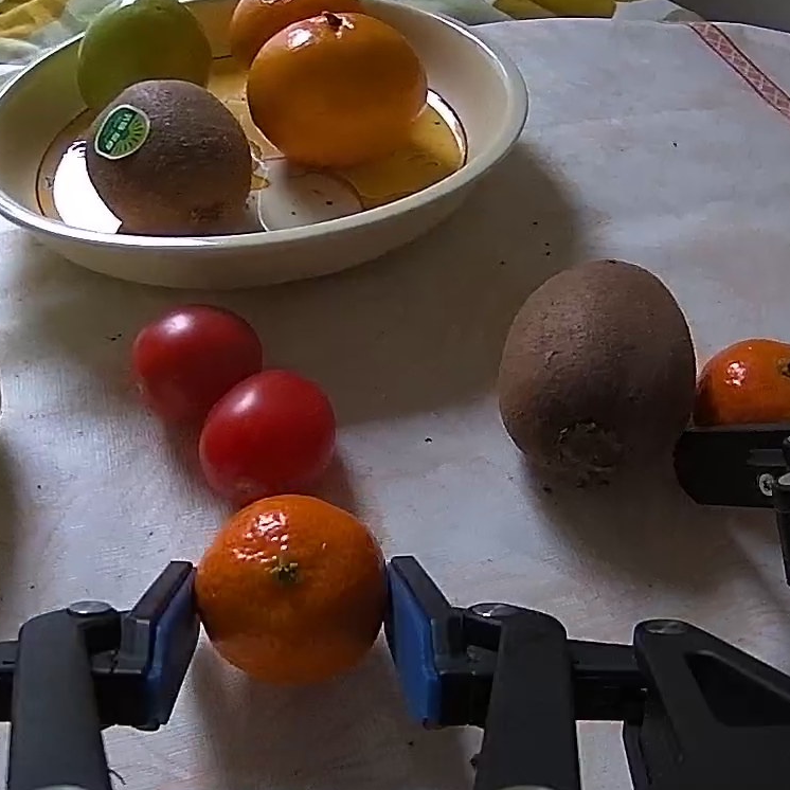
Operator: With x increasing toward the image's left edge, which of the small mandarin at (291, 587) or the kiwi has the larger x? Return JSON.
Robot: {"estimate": "the kiwi"}
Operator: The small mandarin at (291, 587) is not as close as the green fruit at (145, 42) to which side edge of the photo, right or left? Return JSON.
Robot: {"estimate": "left"}
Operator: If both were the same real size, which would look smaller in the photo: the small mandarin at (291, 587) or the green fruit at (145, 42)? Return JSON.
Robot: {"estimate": "the green fruit"}
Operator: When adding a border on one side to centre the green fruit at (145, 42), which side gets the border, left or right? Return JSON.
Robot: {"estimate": "left"}
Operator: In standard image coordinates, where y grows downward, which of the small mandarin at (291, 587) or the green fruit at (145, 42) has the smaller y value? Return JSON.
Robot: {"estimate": "the green fruit"}
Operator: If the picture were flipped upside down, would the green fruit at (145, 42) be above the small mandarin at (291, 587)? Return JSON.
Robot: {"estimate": "no"}
